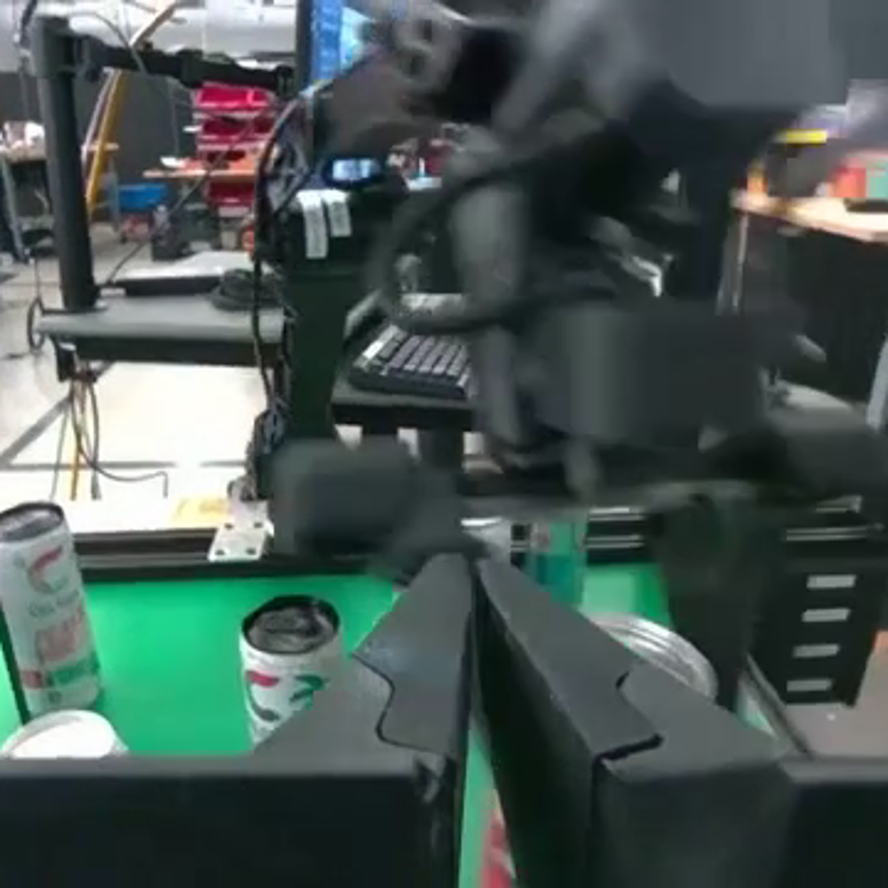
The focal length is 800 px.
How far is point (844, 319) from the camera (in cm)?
305.0
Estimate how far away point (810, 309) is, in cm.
325.2
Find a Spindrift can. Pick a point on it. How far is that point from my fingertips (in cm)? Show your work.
Where the fingertips would meet: pixel (473, 590), depth ≈ 11.0 cm
Spindrift can: pixel (38, 583), depth ≈ 54.7 cm
Forward = object depth - fingertip depth = 54.7 - 11.0 = 43.7 cm
Right of the fingertips ≈ -25.8 cm
Down from the fingertips ≈ 7.2 cm
Total distance = √(forward² + right² + down²) = √(43.7² + (-25.8)² + 7.2²) = 51.3 cm
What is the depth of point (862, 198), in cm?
221.2
